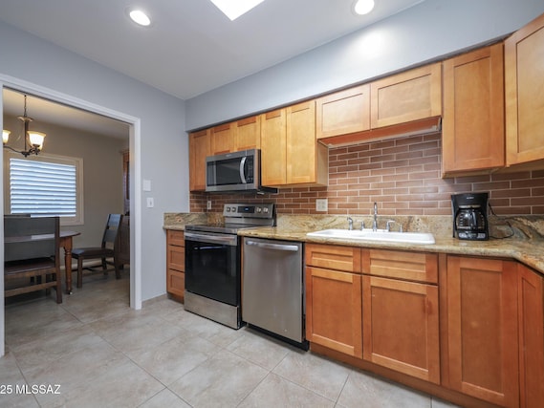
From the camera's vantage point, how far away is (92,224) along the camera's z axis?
4521 mm

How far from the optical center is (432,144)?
66.9 inches

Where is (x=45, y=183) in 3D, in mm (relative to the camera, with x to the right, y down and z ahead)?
(-3744, -334, 4022)

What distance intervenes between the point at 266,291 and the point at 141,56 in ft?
7.72

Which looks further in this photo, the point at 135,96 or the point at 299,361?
the point at 135,96

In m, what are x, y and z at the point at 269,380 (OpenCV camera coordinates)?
(-0.01, 1.08, 1.41)

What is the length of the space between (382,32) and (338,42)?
1.07 feet

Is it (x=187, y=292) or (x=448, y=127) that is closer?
(x=448, y=127)

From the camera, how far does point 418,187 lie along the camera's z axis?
68.6 inches

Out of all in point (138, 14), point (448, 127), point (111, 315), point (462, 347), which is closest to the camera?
point (462, 347)

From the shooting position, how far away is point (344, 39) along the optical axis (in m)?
1.76

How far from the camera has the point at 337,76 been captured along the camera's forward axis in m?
1.79

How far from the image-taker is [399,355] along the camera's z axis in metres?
1.30

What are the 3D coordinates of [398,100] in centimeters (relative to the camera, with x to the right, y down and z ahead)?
(89, -72, 156)

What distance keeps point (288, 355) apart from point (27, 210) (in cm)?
467

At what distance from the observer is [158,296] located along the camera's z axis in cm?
270

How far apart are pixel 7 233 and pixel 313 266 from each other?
298 cm

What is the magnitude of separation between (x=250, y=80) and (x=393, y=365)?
2.61 metres

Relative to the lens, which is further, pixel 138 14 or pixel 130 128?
pixel 130 128

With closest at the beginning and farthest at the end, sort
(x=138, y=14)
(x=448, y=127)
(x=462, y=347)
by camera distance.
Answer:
(x=462, y=347), (x=448, y=127), (x=138, y=14)

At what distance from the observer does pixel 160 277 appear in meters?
2.73

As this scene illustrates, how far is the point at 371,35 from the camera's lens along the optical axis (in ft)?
5.39

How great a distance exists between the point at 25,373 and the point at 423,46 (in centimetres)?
330
